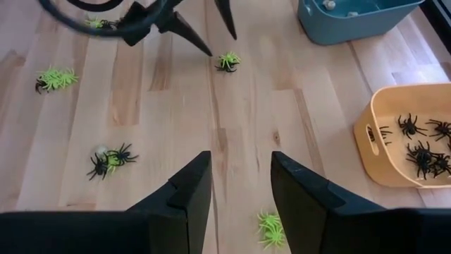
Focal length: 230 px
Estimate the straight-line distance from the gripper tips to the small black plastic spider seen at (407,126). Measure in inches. 10.8
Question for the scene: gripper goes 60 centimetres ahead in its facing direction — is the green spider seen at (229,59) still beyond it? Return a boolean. False
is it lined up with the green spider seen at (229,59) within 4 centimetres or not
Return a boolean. True
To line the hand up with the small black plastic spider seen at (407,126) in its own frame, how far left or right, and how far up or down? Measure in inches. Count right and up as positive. (8.4, -1.7)
